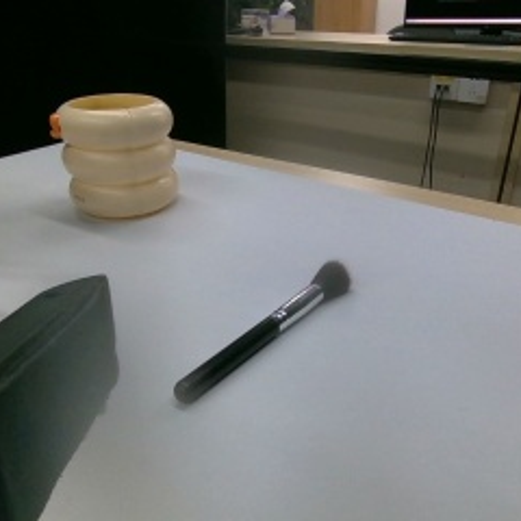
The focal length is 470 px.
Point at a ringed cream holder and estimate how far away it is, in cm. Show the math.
Location: (111, 126)
Endpoints: (64, 159), (174, 151)
Span in pixels = √((174 - 64)² + (159 - 151)²) = 110 px
Actual span ≈ 9.6 cm
Depth = focal length × actual span / span in pixels = 470 × 9.6 / 110 = 41.0 cm
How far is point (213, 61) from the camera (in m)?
1.462
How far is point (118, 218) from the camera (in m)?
0.432
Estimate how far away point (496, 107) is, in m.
1.408
